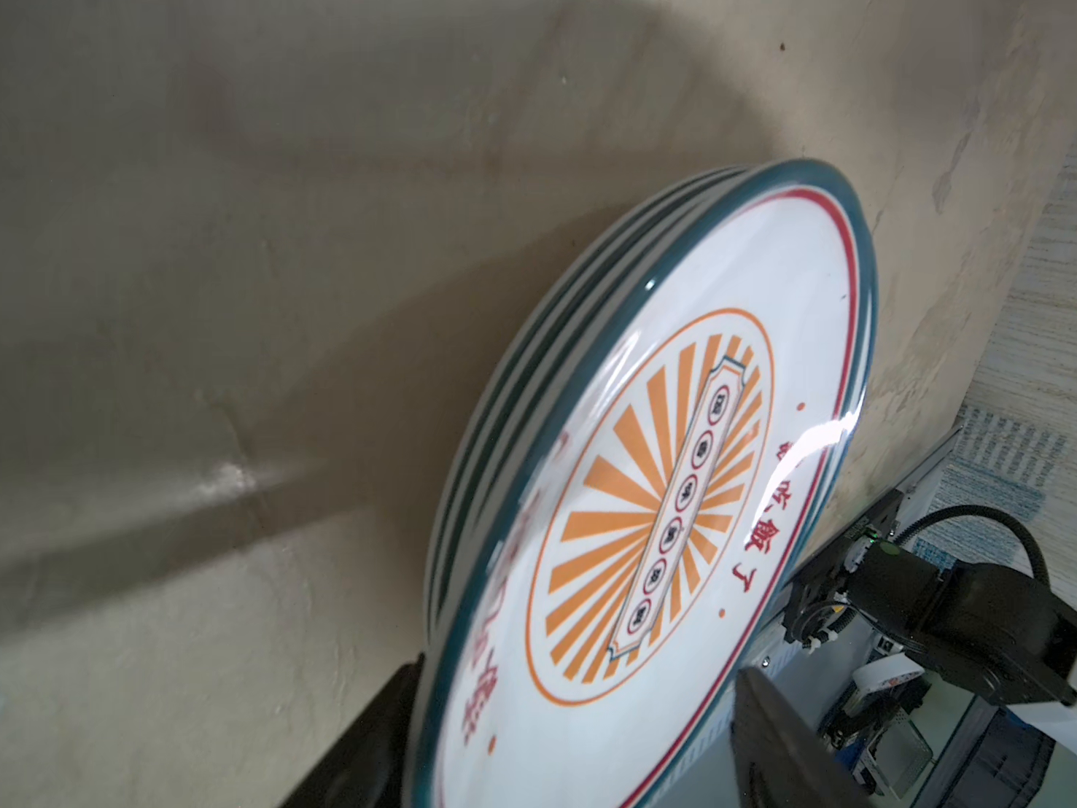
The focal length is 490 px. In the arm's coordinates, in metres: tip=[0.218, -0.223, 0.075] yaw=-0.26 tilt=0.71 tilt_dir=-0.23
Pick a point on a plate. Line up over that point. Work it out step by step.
Plate: at (655, 494)
Spot straight below the gripper: (514, 611)
Gap right in the picture ≈ 0.056 m
Gap up in the picture ≈ 0.001 m
Picture right, in the arm's axes = (cos(yaw), sin(yaw)) = (cos(-0.26), sin(-0.26)) = (0.966, -0.257)
Picture up, in the arm's axes = (-sin(yaw), cos(yaw)) = (0.257, 0.966)
Move = gap right × picture right + gap up × picture up = 0.056 × (0.966, -0.257) + 0.001 × (0.257, 0.966) = (0.054, -0.013) m
Target = tip + move = (0.218, -0.223) + (0.054, -0.013) = (0.272, -0.236) m
Length of the move = √(0.054² + (-0.013)²) = 0.056 m
Lined up before moving (within 0.02 m)? 0.056 ≥ 0.02, so no
